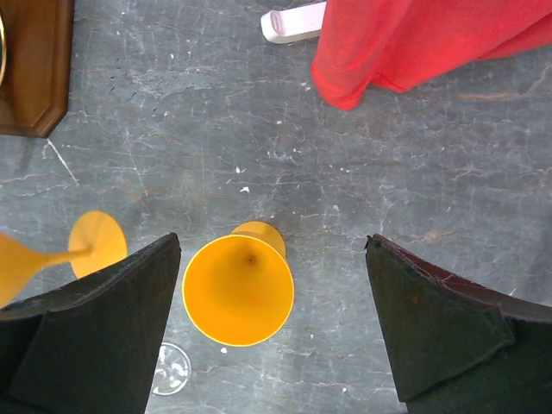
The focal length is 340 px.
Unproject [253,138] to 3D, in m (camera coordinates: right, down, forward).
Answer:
(-0.027, -0.084, 0.405)

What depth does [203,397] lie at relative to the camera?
424 millimetres

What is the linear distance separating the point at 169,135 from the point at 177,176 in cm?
5.0

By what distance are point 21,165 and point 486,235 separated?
0.58m

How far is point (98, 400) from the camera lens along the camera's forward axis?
0.08 meters

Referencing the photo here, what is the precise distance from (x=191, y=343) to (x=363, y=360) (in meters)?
0.21

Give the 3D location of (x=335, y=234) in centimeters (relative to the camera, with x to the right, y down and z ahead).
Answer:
(7.2, 3.2, 40.8)

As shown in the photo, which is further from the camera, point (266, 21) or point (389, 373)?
point (389, 373)

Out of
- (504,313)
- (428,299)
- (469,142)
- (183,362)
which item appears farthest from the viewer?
(183,362)

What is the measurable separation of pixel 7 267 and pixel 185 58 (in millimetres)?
294

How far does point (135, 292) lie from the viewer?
10.3cm

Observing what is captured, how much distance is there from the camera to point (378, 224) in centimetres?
40.5

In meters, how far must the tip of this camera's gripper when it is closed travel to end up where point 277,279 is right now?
0.15

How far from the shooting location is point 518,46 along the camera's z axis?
1.013 ft

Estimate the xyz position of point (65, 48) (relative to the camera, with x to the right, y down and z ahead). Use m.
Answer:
(-0.251, -0.191, 0.398)

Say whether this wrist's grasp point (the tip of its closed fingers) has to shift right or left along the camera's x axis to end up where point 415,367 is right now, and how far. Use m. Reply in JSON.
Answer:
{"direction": "right", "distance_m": 0.043}

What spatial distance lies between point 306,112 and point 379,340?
0.29 m

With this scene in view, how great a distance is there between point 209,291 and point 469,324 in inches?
9.24

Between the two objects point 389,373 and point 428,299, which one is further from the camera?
point 389,373

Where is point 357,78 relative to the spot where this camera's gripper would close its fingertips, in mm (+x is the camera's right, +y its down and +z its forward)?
(72, -129, 140)

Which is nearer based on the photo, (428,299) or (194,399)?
(428,299)

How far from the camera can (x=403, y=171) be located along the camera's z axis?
15.77 inches

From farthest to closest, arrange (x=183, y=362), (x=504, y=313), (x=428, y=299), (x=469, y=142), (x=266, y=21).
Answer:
(x=183, y=362)
(x=469, y=142)
(x=266, y=21)
(x=428, y=299)
(x=504, y=313)

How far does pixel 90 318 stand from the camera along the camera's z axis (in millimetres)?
78

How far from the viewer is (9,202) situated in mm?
422

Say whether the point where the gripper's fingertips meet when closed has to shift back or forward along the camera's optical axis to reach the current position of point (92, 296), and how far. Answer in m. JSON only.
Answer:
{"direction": "back", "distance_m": 0.067}

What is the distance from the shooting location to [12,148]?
418 mm
